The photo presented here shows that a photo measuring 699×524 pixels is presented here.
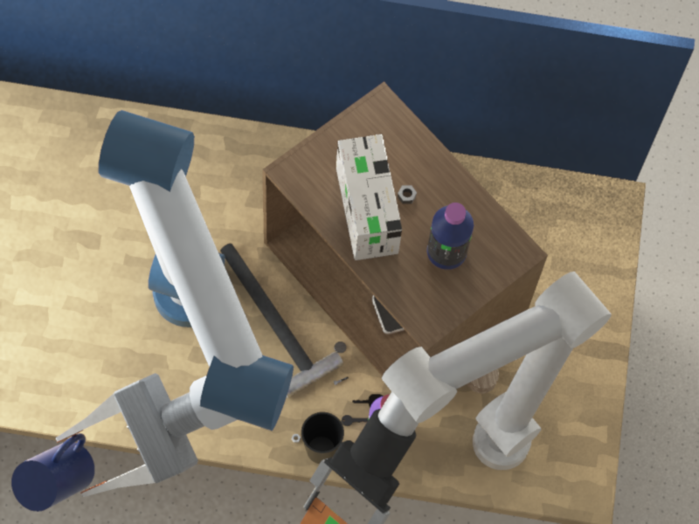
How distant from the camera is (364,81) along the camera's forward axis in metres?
3.070

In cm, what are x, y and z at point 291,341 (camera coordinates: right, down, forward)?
(-9.8, 13.4, 286.9)

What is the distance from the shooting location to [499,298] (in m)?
2.662

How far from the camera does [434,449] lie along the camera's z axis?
2.831m

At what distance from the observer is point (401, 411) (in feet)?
7.771

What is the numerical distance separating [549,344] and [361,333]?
1.790 ft

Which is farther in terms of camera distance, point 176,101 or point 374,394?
point 176,101

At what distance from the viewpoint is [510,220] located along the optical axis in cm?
268.6

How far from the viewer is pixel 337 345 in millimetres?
2895

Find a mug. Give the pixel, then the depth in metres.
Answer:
[53, 475], 2.378 metres

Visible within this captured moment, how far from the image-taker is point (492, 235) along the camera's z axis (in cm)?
267.5

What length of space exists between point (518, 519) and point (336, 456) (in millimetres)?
1135

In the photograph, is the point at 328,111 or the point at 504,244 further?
the point at 328,111

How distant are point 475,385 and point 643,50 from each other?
622 millimetres

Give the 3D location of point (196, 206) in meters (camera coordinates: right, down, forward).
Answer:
(-0.205, -0.074, 2.281)

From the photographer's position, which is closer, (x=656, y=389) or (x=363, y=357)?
(x=363, y=357)

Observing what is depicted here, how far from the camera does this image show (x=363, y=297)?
292.5cm

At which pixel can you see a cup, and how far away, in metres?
(321, 436), 2.826 metres

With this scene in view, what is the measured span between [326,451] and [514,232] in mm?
459
